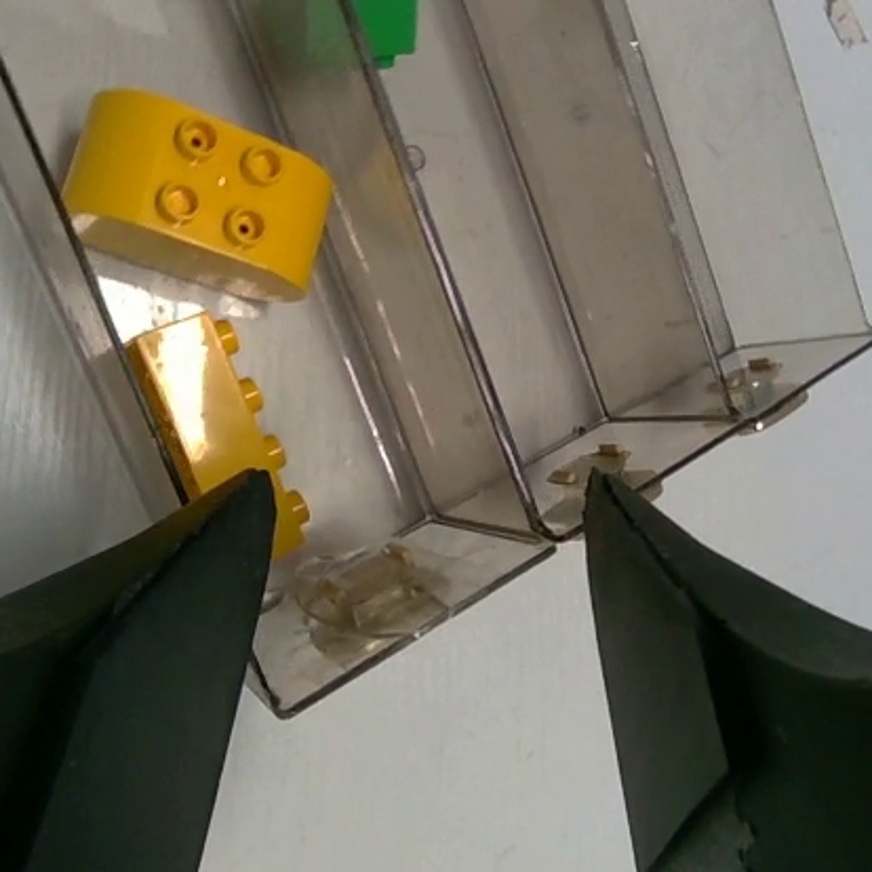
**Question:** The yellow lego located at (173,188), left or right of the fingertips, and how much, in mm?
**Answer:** 60 mm to the left, approximately.

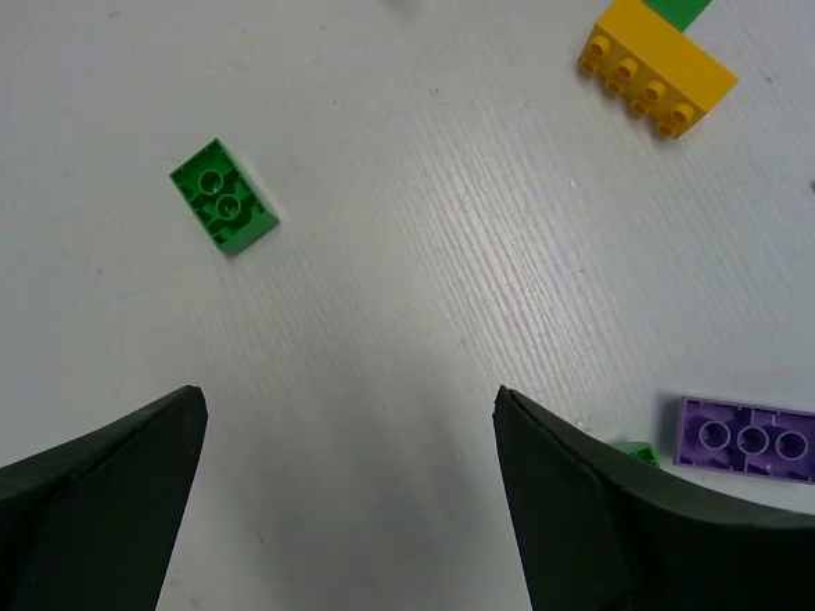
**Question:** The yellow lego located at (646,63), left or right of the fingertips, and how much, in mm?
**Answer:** 125 mm to the right, approximately.

